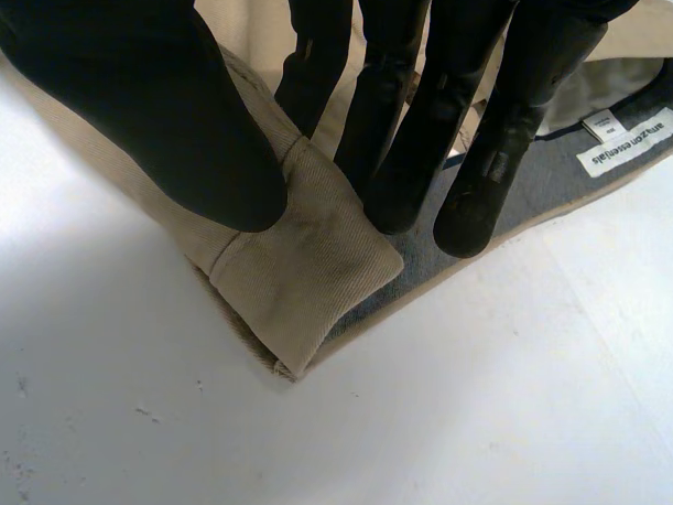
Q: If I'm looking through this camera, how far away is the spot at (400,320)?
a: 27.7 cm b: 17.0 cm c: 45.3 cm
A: b
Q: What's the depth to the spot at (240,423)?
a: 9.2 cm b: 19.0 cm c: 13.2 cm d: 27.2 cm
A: c
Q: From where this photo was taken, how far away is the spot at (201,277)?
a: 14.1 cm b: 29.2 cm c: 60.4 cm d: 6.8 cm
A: a
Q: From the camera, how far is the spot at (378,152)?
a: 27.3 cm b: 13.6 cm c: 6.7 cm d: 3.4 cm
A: b
